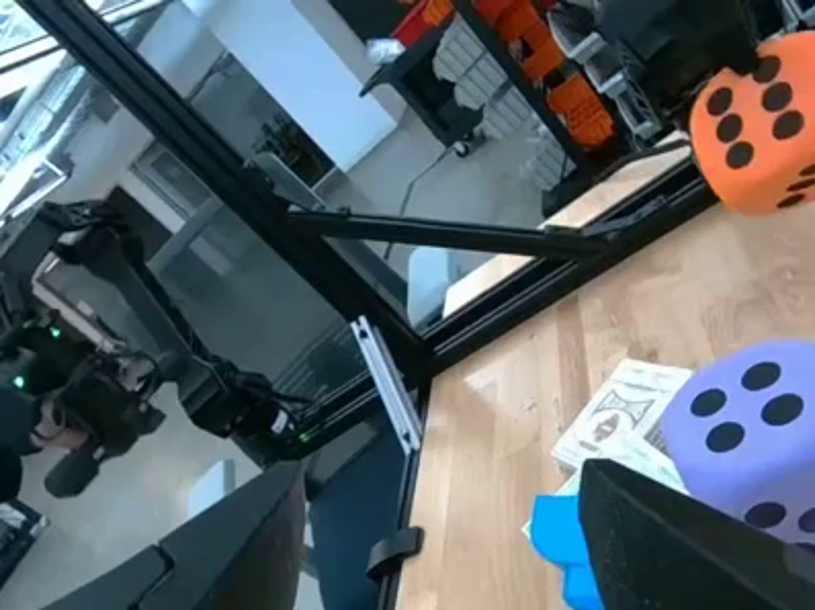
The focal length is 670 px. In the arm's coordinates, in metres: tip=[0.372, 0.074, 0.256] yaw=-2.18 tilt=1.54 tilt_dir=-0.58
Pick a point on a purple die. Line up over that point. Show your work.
Purple die: pixel (789, 457)
Spot straight below the gripper: below the image
Error right in the image ≈ 0.064 m
Error up in the image ≈ 0.140 m
Image right, in the arm's axes = (cos(yaw), sin(yaw)) = (cos(-2.18), sin(-2.18)) = (-0.572, -0.820)
Image up, in the arm's axes = (-sin(yaw), cos(yaw)) = (0.820, -0.572)
Move = error right × image right + error up × image up = 0.064 × (-0.572, -0.820) + 0.140 × (0.820, -0.572) = (0.078, -0.133) m
Goal = tip + move = (0.372, 0.074) + (0.078, -0.133) = (0.450, -0.059) m
Length of the move = √(0.078² + (-0.133)²) = 0.154 m
Already lined up (within 0.02 m)? 0.154 ≥ 0.02, so no
